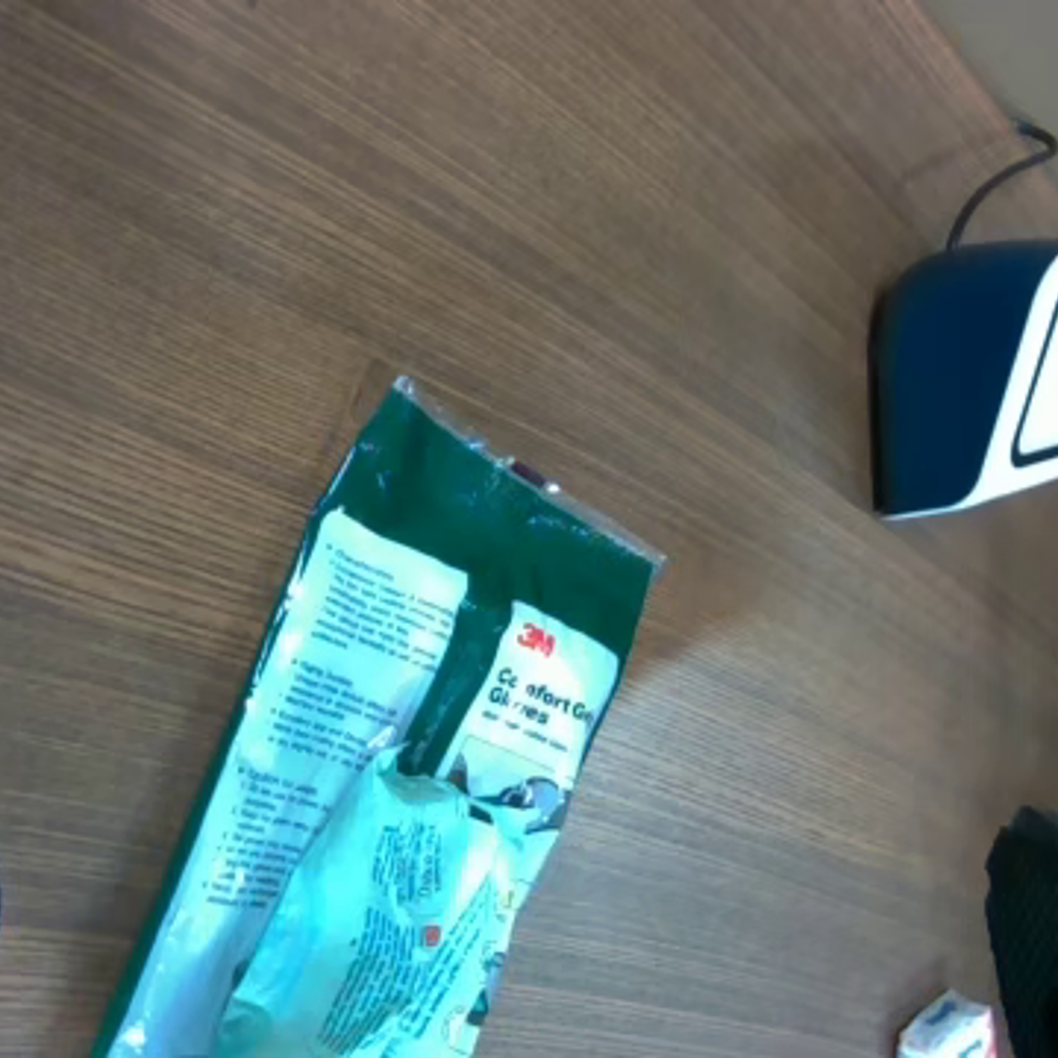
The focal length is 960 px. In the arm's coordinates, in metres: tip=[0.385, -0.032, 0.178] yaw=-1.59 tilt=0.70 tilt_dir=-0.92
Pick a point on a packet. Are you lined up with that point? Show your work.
Packet: at (454, 618)
Spot straight below the gripper: (92, 627)
Gap right in the picture ≈ 0.106 m
Gap up in the picture ≈ -0.003 m
Picture right, in the arm's axes = (cos(yaw), sin(yaw)) = (cos(-1.59), sin(-1.59)) = (-0.019, -1.000)
Picture up, in the arm's axes = (-sin(yaw), cos(yaw)) = (1.000, -0.019)
Move = gap right * picture right + gap up * picture up = 0.106 * (-0.019, -1.000) + (-0.003) * (1.000, -0.019) = (-0.005, -0.106) m
Goal = tip + move = (0.385, -0.032) + (-0.005, -0.106) = (0.380, -0.138) m
Length of the move = sqrt((-0.005)^2 + (-0.106)^2) = 0.106 m
Lined up (within 0.02 m)? 0.106 >= 0.02, so no
